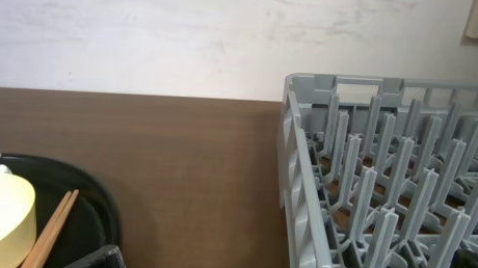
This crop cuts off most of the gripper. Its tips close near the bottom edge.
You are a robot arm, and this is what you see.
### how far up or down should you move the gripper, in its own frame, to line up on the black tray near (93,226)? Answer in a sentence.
The TCP, moving up or down in the tool frame to center on the black tray near (93,226), needs to go 13.7 cm down.

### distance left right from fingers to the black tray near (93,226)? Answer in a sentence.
Compared with the fingertips, the black tray near (93,226) sits off to the side by 18.5 cm to the left.

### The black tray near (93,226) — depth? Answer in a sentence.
Relative to the camera, the black tray near (93,226) sits at a depth of 32.1 cm.

